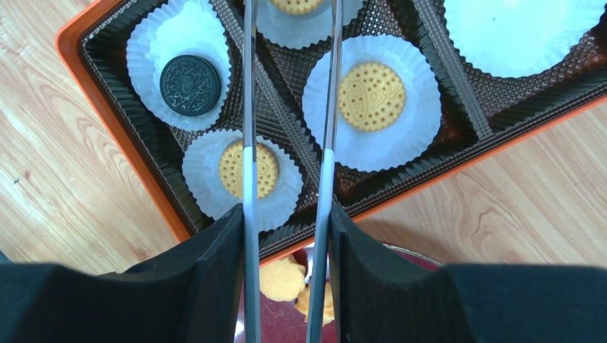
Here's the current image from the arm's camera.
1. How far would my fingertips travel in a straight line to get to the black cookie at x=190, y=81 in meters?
about 0.144 m
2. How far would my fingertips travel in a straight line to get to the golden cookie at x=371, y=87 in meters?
about 0.118 m
